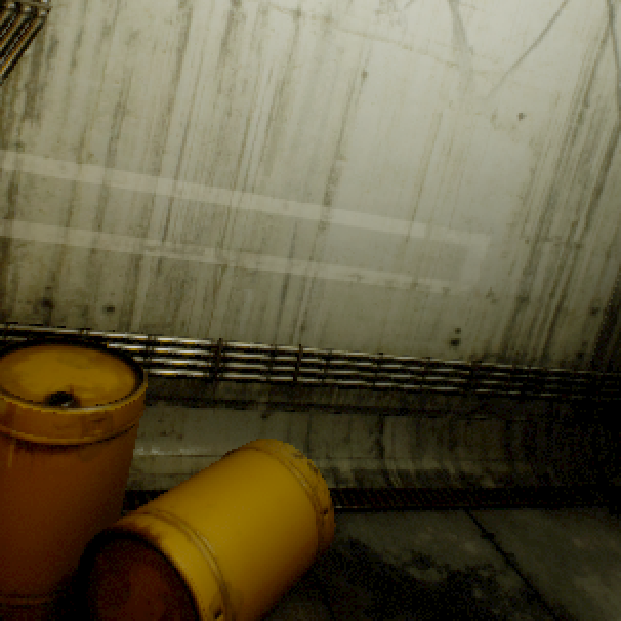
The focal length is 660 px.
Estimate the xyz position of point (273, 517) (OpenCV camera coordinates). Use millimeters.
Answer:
(-187, 1018, 3539)

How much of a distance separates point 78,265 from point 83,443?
5.07 ft

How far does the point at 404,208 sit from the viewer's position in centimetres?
495

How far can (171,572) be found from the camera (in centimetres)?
307

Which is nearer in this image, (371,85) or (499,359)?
(371,85)

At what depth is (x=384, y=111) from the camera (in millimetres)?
4594

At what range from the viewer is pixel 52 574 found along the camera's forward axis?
133 inches

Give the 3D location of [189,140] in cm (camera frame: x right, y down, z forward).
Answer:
(-80, -115, 423)

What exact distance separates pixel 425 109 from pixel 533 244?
63.2 inches

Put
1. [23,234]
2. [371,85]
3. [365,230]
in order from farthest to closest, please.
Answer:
[365,230], [371,85], [23,234]

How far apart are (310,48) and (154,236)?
5.44ft

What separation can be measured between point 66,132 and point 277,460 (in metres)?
2.35

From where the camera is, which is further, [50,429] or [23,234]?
[23,234]

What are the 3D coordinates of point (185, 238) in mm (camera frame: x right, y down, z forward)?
(-858, -520, 4481)

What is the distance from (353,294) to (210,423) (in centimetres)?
144

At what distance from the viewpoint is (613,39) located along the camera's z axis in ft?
16.4

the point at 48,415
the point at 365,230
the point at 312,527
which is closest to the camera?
the point at 48,415

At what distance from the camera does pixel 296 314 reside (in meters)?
5.00

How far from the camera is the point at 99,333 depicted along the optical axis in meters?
4.52

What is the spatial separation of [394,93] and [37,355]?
9.55 ft

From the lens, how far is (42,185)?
4042 mm

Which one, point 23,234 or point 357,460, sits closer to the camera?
point 23,234

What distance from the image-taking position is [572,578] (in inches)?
193
